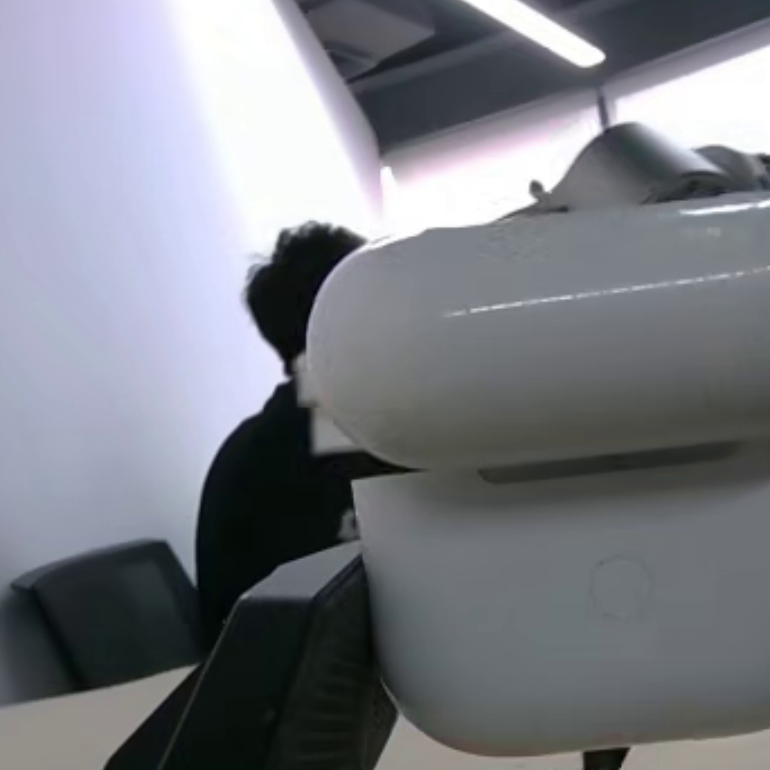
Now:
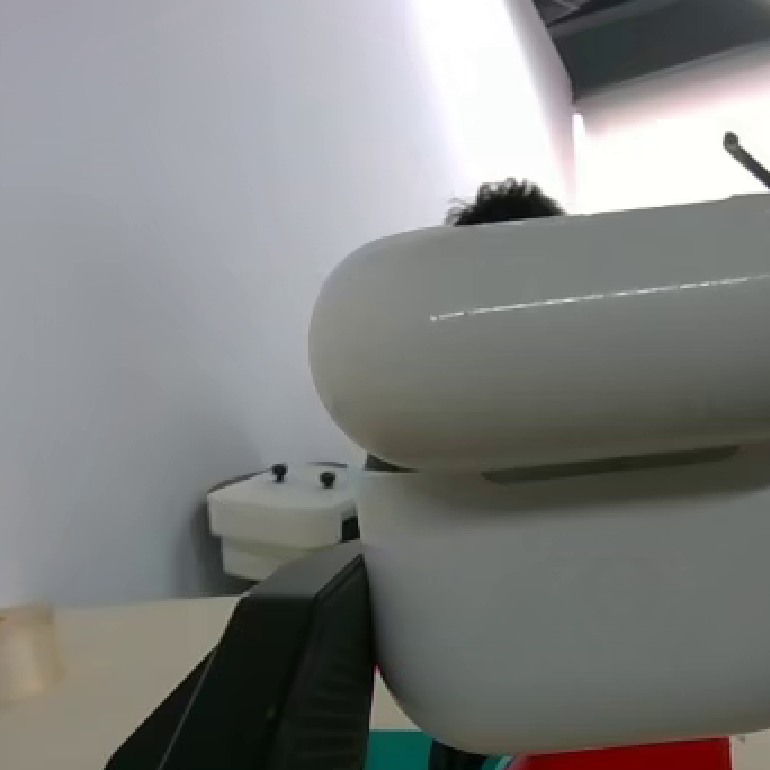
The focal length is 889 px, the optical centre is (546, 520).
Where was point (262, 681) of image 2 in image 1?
on the gripper
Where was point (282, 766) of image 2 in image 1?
on the gripper
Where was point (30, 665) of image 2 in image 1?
out of view
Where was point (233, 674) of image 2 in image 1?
on the gripper
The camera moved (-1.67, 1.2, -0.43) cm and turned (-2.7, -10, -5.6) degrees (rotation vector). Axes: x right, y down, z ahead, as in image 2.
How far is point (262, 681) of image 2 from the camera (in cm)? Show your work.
In image 1: it moves with the camera, so can't triangulate
Depth by eye ≈ 6.9 cm
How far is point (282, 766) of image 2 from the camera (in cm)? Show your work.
In image 1: it moves with the camera, so can't triangulate
Depth by eye ≈ 6.5 cm
